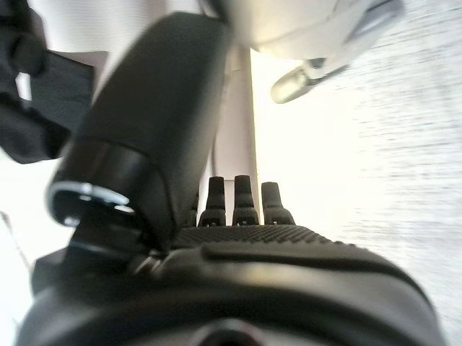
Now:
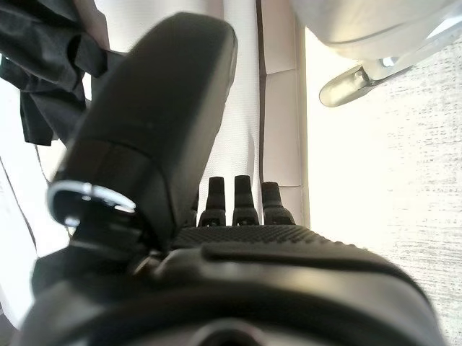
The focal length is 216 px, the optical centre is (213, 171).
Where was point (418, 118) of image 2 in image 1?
[353, 114]
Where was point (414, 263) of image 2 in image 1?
[354, 240]
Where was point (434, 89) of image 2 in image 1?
[365, 87]
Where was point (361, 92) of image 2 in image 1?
[304, 90]
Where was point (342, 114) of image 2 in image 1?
[289, 110]
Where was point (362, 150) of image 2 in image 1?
[307, 143]
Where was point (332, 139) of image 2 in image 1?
[282, 134]
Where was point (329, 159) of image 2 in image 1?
[280, 152]
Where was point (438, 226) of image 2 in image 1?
[371, 208]
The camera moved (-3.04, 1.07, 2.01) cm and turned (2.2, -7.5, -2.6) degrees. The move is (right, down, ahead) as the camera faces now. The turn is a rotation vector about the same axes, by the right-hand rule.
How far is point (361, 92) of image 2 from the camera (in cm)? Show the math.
Same point in image 1: (304, 90)
Lens distortion: small
With the camera's turn undone = (304, 90) rotated by (-2.2, 7.5, 2.6) degrees = (342, 99)
Shift in x = 342 - 361 = -19 px
Pixels from centre = 342 - 213 = 129 px
Depth = (focal length × move right - pixels from centre × move ahead) / shift = (216 × (-3.04) - 129 × 2.01) / (-19) = (-656.64 - 259.29) / (-19) = -915.93 / (-19) = 48.2 cm
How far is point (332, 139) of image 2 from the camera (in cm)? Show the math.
Same point in image 1: (282, 134)
Lens distortion: small
With the camera's turn undone = (282, 134) rotated by (-2.2, 7.5, 2.6) degrees = (316, 145)
Shift in x = 316 - 332 = -16 px
Pixels from centre = 316 - 213 = 103 px
Depth = (focal length × move right - pixels from centre × move ahead) / shift = (216 × (-3.04) - 103 × 2.01) / (-16) = (-656.64 - 207.03) / (-16) = -863.67 / (-16) = 54.0 cm
